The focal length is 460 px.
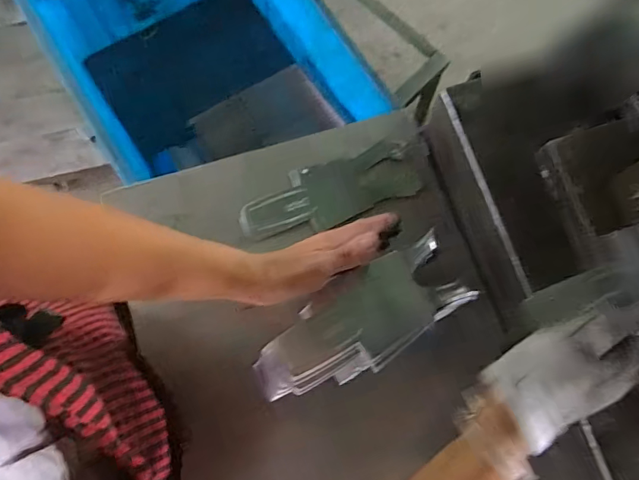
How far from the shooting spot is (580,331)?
0.285 m

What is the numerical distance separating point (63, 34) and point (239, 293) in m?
0.514

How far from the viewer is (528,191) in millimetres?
418

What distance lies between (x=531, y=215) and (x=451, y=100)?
5.20 inches

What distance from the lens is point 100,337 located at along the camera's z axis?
40.5 centimetres

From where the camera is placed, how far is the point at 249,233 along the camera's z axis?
19.01 inches

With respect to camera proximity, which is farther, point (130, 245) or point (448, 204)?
point (448, 204)

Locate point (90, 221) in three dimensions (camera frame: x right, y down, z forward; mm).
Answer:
(-160, -13, 318)

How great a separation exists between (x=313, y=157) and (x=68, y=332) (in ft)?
0.961

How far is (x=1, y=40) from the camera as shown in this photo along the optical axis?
1.197 m

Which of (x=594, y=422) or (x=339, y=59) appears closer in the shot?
(x=594, y=422)

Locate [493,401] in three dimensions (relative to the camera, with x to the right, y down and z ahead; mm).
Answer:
(112, 104, 293)

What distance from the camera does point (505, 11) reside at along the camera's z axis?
137.7 cm

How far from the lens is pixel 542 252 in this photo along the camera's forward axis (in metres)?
0.406

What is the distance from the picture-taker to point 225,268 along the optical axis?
13.85 inches

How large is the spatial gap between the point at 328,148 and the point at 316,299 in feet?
0.580

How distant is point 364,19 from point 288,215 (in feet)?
3.382

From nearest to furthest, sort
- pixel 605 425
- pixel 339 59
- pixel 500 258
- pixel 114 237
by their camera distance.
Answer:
pixel 114 237 < pixel 605 425 < pixel 500 258 < pixel 339 59

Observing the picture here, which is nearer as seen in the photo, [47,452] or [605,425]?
[47,452]

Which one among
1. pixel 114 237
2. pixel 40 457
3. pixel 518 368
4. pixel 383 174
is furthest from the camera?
pixel 383 174

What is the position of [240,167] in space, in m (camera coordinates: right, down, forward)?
(-0.087, -0.079, 0.499)

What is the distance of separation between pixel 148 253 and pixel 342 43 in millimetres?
372

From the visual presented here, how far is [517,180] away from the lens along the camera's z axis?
0.421m
